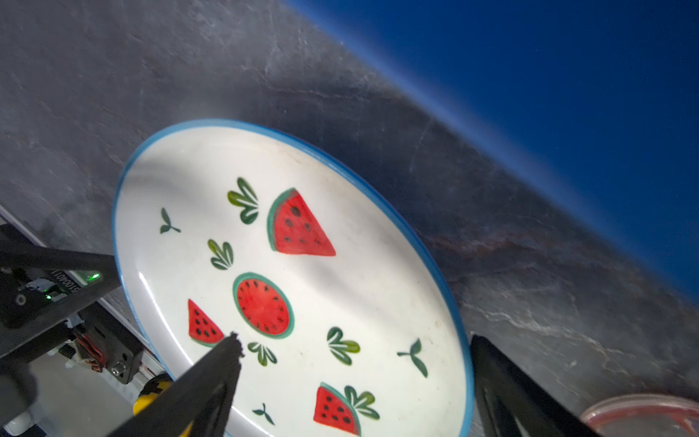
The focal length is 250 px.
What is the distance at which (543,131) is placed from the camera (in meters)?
0.09

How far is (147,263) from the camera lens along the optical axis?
0.511ft

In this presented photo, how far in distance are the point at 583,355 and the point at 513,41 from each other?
12.9 cm

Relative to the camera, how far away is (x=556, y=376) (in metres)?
0.12

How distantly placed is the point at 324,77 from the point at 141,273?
6.44 inches

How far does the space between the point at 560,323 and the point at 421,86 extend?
0.378 ft

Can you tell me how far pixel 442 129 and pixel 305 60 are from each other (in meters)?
0.07

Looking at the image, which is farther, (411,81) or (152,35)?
(152,35)

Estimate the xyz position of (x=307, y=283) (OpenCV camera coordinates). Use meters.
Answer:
(-0.023, 0.034, 0.121)

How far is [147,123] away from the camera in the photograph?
0.15 m

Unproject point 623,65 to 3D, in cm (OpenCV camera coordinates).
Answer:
(8.5, -4.3, 7.7)

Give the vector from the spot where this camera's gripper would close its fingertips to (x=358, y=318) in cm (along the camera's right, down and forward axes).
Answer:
(0.3, -0.2, 2.2)

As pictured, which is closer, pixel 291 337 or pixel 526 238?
pixel 526 238

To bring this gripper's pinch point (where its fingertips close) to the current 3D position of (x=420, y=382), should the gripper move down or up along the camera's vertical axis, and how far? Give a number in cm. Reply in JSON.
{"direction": "down", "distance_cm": 2.2}

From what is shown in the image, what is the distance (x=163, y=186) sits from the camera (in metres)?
0.13

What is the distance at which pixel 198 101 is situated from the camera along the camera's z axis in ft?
0.45

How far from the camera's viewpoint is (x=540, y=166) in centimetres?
9.4

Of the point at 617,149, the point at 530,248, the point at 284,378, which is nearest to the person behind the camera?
the point at 617,149

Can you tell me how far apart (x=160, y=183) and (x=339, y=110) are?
9.8 centimetres

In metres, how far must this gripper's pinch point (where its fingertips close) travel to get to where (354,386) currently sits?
0.05

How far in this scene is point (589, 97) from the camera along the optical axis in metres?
0.08

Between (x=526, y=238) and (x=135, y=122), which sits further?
(x=135, y=122)

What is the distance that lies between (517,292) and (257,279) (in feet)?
0.42

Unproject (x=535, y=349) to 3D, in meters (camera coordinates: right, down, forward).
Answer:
(0.087, 0.062, 0.117)

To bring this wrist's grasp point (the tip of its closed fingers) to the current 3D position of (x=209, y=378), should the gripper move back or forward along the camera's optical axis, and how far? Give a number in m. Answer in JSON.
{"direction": "back", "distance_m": 0.019}

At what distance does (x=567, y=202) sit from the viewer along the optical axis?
95mm

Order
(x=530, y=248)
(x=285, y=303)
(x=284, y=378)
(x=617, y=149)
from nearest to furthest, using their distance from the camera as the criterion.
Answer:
(x=617, y=149) < (x=530, y=248) < (x=285, y=303) < (x=284, y=378)
